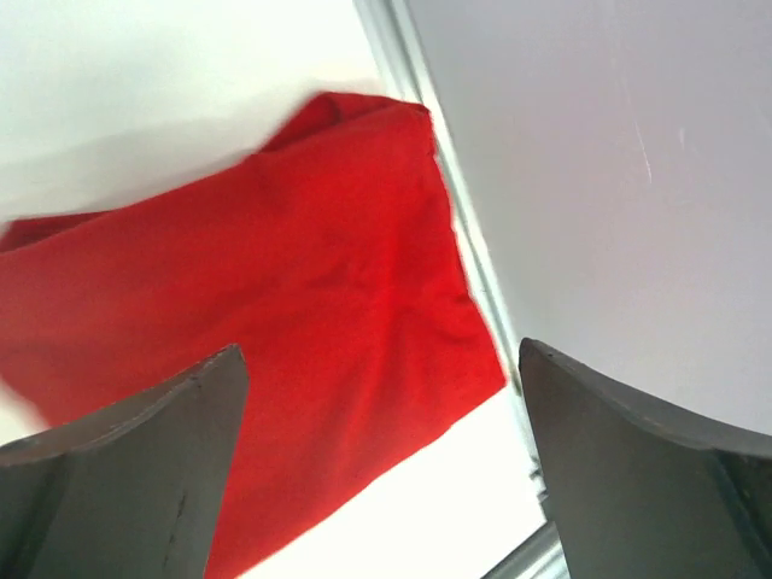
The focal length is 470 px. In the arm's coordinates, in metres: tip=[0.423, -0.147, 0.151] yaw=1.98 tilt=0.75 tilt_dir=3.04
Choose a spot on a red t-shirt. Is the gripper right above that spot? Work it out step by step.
Red t-shirt: at (278, 314)
Where the gripper would land: (281, 267)
Offset right in the image ≈ -0.003 m
Offset up in the image ≈ -0.028 m
Image right, in the arm's axes = (cos(yaw), sin(yaw)) = (cos(1.98), sin(1.98)) = (-0.398, 0.917)
Image up, in the arm's axes = (-sin(yaw), cos(yaw)) = (-0.917, -0.398)
Move = offset right × image right + offset up × image up = -0.003 × (-0.398, 0.917) + (-0.028) × (-0.917, -0.398) = (0.027, 0.008) m
Goal = tip + move = (0.423, -0.147) + (0.027, 0.008) = (0.450, -0.139) m
Distance to move = √(0.027² + 0.008²) = 0.028 m
Lined up (within 0.02 m)? 0.028 ≥ 0.02, so no
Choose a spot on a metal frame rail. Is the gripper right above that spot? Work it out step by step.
Metal frame rail: at (404, 85)
Where the gripper would land: (281, 267)
Offset right in the image ≈ 0.092 m
Offset up in the image ≈ 0.111 m
Image right, in the arm's axes = (cos(yaw), sin(yaw)) = (cos(1.98), sin(1.98)) = (-0.398, 0.917)
Image up, in the arm's axes = (-sin(yaw), cos(yaw)) = (-0.917, -0.398)
Move = offset right × image right + offset up × image up = 0.092 × (-0.398, 0.917) + 0.111 × (-0.917, -0.398) = (-0.138, 0.040) m
Goal = tip + move = (0.423, -0.147) + (-0.138, 0.040) = (0.285, -0.107) m
Distance to move = √((-0.138)² + 0.040²) = 0.144 m
Lined up (within 0.02 m)? 0.144 ≥ 0.02, so no
